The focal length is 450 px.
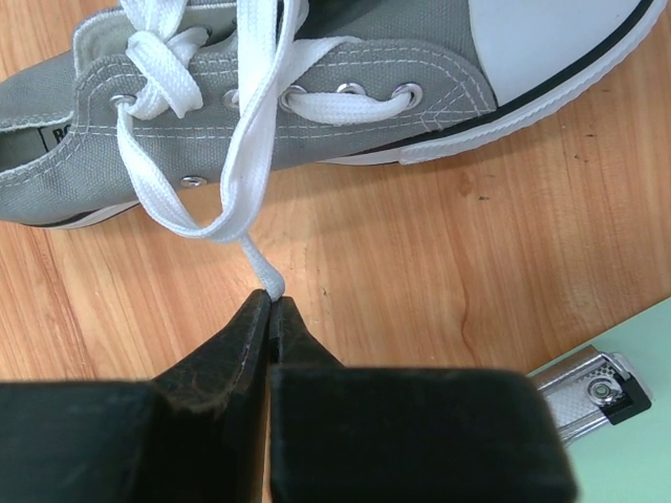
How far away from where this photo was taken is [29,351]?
221 millimetres

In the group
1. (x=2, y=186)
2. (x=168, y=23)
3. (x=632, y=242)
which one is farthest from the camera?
(x=632, y=242)

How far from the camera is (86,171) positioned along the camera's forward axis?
0.460 ft

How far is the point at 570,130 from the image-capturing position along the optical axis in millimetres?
172

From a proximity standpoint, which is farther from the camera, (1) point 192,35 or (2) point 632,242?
(2) point 632,242

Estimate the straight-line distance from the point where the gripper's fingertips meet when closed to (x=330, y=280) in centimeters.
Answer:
4.9

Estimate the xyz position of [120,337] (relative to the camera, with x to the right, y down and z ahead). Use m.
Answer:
(-0.106, 0.043, 0.212)

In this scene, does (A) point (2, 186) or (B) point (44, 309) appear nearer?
(A) point (2, 186)

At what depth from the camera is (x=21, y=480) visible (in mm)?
28

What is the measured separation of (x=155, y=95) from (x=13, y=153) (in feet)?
0.233

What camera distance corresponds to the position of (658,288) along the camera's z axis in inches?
7.01

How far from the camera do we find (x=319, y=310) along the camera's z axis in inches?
7.74

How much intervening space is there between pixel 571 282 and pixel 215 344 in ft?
0.470

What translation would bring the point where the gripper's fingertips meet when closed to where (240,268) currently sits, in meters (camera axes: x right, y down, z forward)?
(-0.021, -0.009, 0.050)

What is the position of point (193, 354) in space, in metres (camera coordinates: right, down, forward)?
(-0.030, 0.022, 0.093)

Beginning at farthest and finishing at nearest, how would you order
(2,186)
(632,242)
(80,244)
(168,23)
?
1. (80,244)
2. (632,242)
3. (2,186)
4. (168,23)

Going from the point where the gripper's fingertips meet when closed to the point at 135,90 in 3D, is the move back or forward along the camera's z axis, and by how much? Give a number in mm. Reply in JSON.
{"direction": "back", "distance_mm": 29}

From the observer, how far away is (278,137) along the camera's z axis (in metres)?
0.136

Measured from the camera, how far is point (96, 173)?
140 millimetres

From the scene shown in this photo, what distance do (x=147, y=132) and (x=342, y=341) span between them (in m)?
0.117

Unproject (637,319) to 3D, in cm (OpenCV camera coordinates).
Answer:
(11.3, 2.5, 18.0)

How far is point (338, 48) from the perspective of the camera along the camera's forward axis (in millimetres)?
121

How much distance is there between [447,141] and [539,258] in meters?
0.064

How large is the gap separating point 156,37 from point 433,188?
0.114m

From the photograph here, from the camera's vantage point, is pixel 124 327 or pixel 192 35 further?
pixel 124 327

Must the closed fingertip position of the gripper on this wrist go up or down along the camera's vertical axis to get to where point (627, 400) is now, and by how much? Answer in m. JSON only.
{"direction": "down", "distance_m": 0.039}

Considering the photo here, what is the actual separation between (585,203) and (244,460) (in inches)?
6.21
